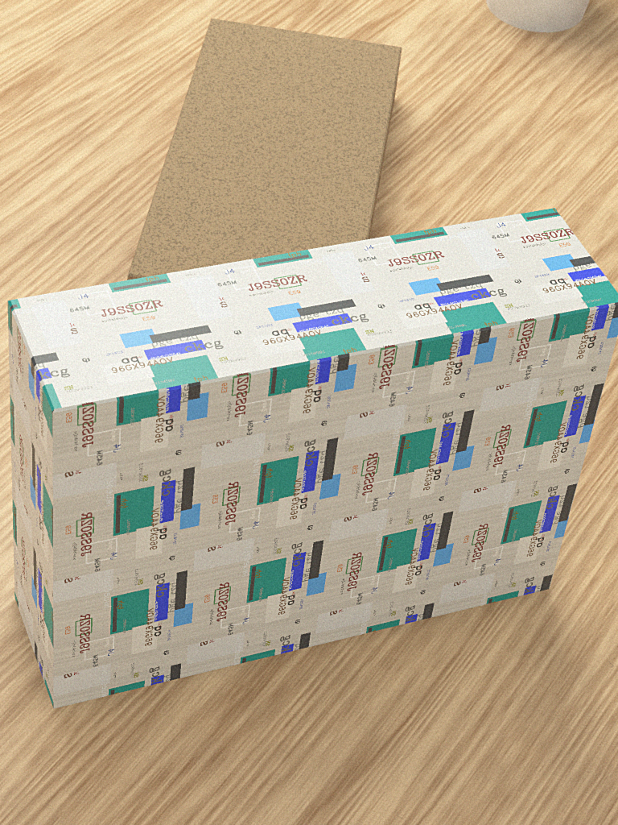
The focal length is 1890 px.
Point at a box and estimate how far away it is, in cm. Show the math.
Pixel: (298, 446)
Endpoints: (13, 507), (597, 408)
Span in pixels = sqrt((597 - 13)**2 + (507 - 408)**2) = 592 px
Actual span ~ 21.9 cm
Distance from the camera = focal length * actual span / span in pixels = 1890 * 21.9 / 592 = 69.9 cm
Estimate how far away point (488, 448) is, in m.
0.695
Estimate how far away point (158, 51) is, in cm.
103.5
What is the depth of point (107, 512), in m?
0.643
